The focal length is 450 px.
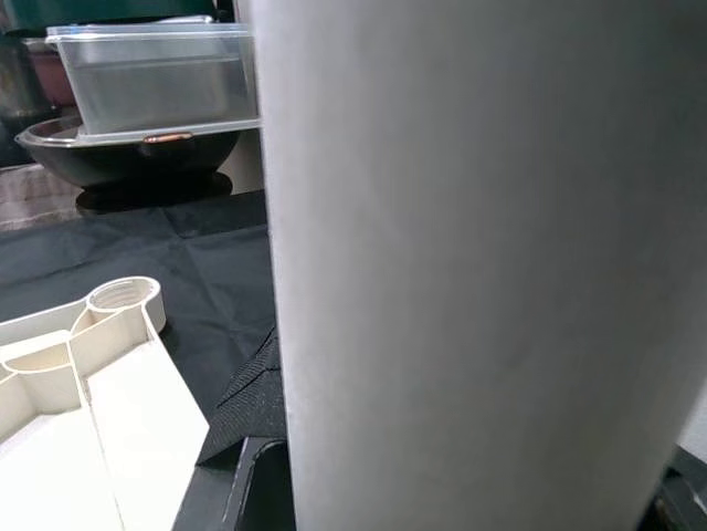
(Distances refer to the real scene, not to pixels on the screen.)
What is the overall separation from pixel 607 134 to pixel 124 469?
25.1 cm

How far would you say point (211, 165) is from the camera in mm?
764

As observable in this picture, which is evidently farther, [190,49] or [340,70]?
[190,49]

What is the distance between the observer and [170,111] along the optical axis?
2.178 feet

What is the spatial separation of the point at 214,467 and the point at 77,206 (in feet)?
2.508

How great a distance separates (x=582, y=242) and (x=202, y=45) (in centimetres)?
71.9

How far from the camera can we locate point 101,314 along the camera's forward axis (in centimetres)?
31.0

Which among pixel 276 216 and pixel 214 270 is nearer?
pixel 276 216

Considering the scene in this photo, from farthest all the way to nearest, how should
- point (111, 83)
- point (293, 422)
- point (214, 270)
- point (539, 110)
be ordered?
point (111, 83) > point (214, 270) > point (293, 422) > point (539, 110)

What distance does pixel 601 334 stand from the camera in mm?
44

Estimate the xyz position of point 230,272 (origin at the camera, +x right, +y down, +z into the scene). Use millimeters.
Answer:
(-117, 16, 410)

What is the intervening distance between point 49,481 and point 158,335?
0.383ft

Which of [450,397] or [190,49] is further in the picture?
[190,49]

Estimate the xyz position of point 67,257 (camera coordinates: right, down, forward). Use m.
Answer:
(-0.299, 0.003, 0.453)

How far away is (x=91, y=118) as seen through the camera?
0.624 m

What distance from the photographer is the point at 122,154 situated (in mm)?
641

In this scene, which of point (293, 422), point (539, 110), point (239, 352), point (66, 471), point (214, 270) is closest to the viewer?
point (539, 110)

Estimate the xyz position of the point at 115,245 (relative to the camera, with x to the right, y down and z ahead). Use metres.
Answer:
(-0.262, -0.011, 0.476)

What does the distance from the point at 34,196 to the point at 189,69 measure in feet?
1.490

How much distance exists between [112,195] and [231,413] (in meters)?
0.727

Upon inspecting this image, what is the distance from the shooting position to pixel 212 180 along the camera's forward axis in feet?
2.551

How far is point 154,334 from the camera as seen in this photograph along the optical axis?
11.87 inches

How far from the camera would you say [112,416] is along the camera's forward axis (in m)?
0.244
